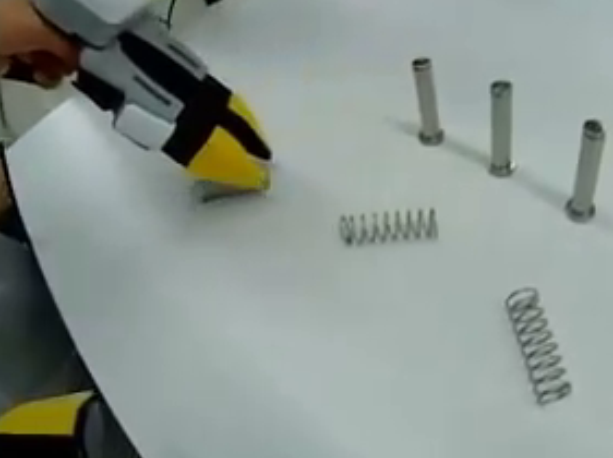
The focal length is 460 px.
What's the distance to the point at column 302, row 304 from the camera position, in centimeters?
23.6 cm from the camera.
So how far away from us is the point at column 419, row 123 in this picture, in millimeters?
It's roughly 310 mm from the lens.
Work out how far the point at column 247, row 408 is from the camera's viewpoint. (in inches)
It's about 8.1 in away.
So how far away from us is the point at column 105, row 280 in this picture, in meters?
That's 0.293 m.
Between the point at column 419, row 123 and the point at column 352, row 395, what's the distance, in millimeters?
Straight line: 196 mm.
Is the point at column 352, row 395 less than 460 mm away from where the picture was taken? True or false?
True.
